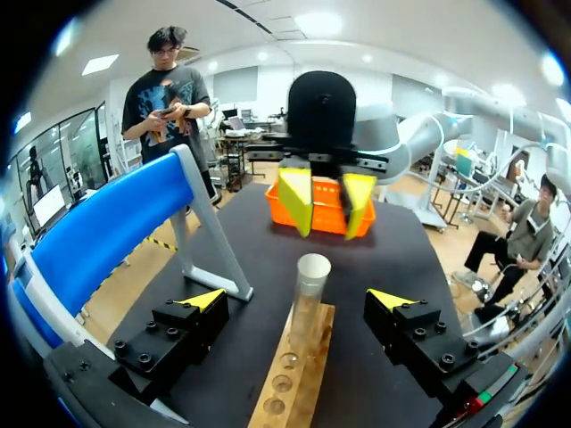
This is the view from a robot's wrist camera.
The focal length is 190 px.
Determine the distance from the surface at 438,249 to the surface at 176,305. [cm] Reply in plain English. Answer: Measured point to point, the surface at 438,249 and the surface at 176,305 are 221.0 centimeters apart.
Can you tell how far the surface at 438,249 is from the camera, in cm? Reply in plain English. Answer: In camera coordinates, the surface at 438,249 has a depth of 158.5 centimeters.
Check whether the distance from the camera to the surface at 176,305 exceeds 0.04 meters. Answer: yes
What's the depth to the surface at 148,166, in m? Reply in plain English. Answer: Relative to the camera, the surface at 148,166 sits at a depth of 0.155 meters.
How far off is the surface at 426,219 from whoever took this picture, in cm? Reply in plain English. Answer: The range from the camera to the surface at 426,219 is 186.2 centimeters.
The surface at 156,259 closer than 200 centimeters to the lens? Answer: yes
